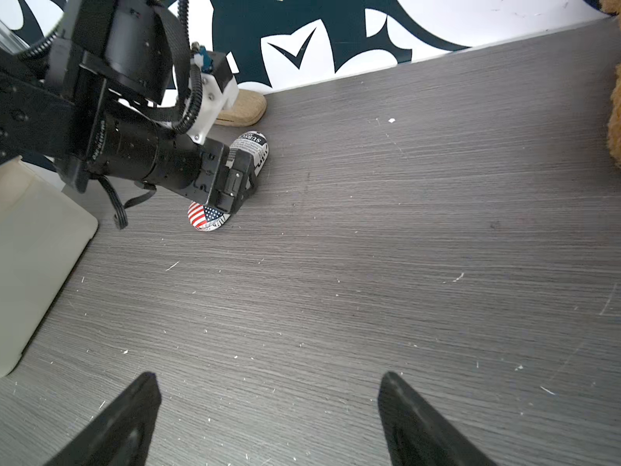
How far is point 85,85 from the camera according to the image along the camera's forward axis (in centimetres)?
15.8

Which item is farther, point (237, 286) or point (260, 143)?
point (260, 143)

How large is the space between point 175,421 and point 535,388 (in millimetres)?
316

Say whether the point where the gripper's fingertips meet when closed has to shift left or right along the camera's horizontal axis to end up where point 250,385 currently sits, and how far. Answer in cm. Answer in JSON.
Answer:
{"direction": "left", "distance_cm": 4.8}

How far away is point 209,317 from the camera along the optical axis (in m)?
0.301

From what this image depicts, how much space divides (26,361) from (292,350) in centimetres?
43.0

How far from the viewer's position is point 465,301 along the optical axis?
251 millimetres

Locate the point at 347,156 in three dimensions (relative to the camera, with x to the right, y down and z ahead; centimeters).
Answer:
(4.6, -9.7, 36.6)

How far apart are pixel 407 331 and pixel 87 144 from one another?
0.966 ft

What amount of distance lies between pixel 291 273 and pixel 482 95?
12.29 inches

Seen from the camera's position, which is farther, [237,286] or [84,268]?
[84,268]

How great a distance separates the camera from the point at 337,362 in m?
0.249

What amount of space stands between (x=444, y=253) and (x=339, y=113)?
0.248 m

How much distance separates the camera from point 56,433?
10.81 inches

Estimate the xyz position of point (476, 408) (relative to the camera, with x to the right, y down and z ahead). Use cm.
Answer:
(12.2, 12.3, 21.6)

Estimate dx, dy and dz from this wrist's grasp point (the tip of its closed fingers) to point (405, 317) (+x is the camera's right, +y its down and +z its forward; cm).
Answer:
(9.9, 2.2, 16.2)

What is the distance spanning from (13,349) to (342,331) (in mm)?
481

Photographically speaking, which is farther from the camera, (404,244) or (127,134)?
(404,244)

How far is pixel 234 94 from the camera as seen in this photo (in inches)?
11.23

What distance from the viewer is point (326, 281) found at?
28.9 centimetres

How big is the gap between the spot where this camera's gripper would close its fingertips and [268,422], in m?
0.185

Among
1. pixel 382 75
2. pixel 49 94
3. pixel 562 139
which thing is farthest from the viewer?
pixel 382 75

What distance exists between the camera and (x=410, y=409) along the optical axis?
8.1 centimetres

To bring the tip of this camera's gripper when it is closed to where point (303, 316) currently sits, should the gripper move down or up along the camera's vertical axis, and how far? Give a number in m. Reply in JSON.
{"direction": "down", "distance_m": 0.031}

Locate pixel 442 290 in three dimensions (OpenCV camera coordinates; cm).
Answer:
(11.8, 5.0, 26.0)

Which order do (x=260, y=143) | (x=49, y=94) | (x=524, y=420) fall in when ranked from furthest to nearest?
1. (x=260, y=143)
2. (x=524, y=420)
3. (x=49, y=94)

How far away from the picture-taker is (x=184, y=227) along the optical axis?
38.1 centimetres
